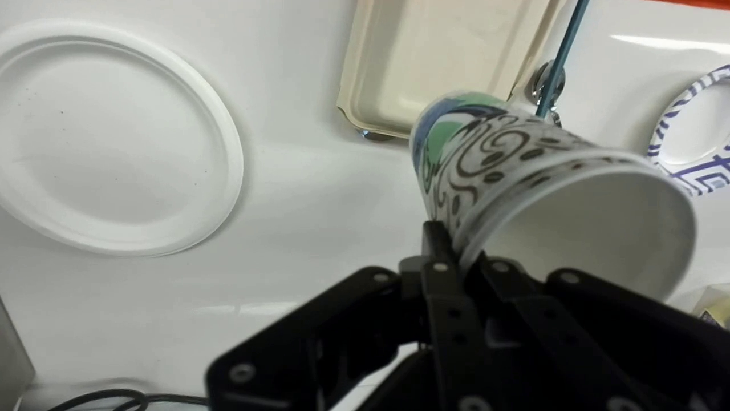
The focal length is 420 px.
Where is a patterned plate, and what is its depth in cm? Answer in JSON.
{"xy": [696, 125], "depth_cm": 45.7}
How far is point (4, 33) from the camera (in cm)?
32.2
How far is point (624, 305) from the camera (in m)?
0.108
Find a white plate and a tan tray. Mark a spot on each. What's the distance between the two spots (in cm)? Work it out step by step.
White plate: at (114, 142), depth ≈ 38.6 cm
Tan tray: at (438, 51), depth ≈ 31.4 cm
Offset across the image ≈ 29.3 cm
Depth offset = 38.6 - 31.4 = 7.2 cm
Total distance = √(offset across the image² + depth offset²) = √(29.3² + 7.2²) = 30.2 cm
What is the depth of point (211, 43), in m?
0.353
